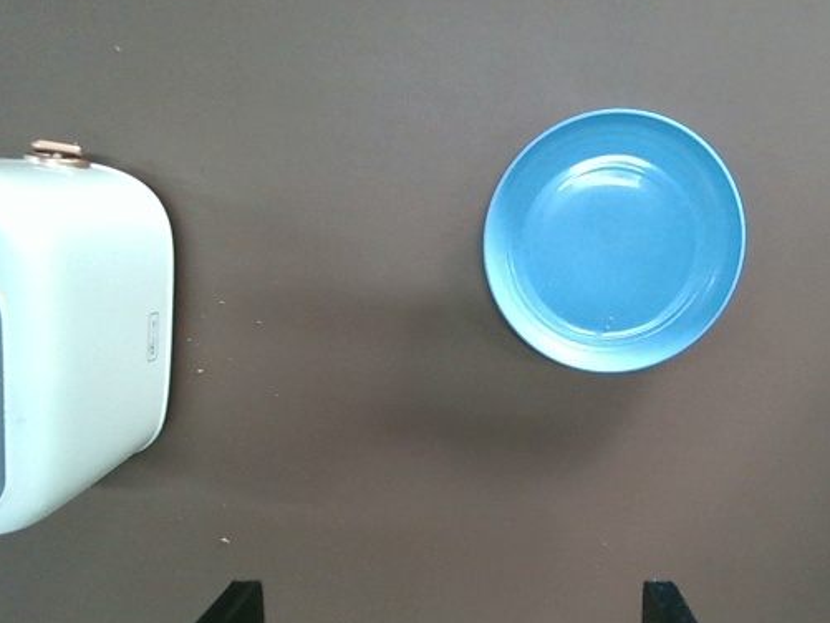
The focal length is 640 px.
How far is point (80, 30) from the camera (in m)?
0.464
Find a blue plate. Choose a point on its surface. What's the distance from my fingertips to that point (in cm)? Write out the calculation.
Where the fingertips would meet: pixel (455, 594), depth ≈ 16.4 cm
Blue plate: pixel (613, 236), depth ≈ 50.3 cm
Ahead = object depth - fingertip depth = 50.3 - 16.4 = 33.9 cm
Right of the fingertips ≈ 10.3 cm
Down from the fingertips ≈ -15.3 cm
Total distance = sqrt(ahead^2 + right^2 + down^2) = sqrt(33.9^2 + 10.3^2 + (-15.3)^2) = 38.6 cm
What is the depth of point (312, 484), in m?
0.560
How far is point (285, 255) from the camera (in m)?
0.508
